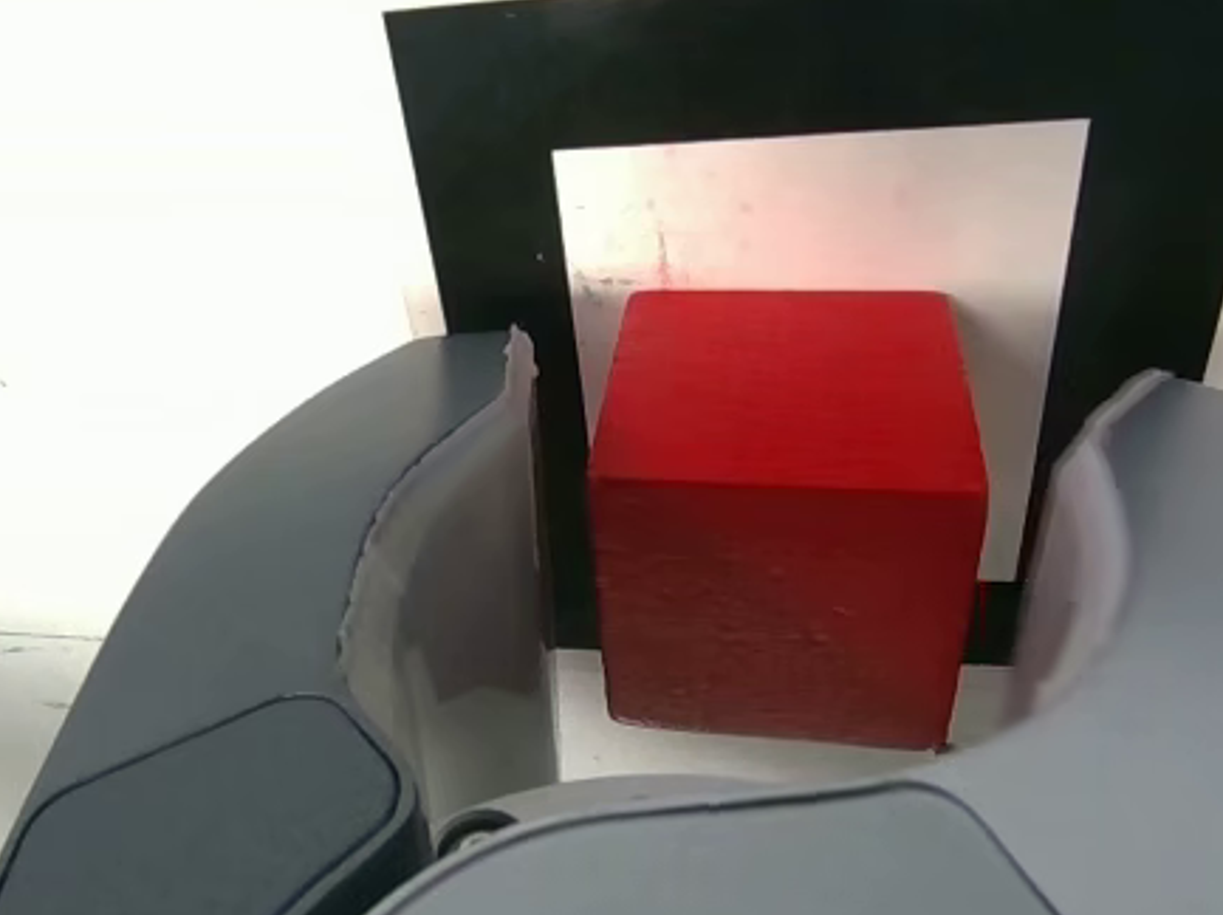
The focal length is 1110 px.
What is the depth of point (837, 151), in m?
0.13
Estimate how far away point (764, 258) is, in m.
0.14
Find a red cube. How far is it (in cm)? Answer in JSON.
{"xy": [789, 470], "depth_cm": 11.5}
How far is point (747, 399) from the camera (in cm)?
12.5
